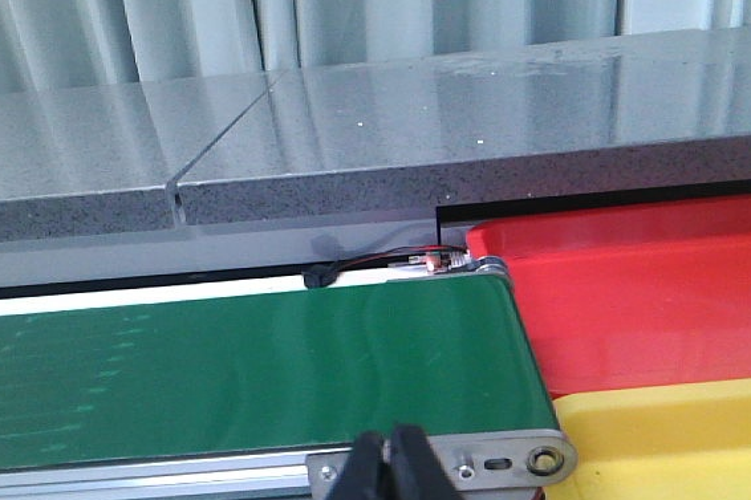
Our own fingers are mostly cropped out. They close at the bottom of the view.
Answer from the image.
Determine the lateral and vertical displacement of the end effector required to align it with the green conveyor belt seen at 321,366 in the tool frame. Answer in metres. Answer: Left: 0.037 m, then down: 0.080 m.
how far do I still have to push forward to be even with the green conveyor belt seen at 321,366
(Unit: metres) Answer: Around 0.208 m.
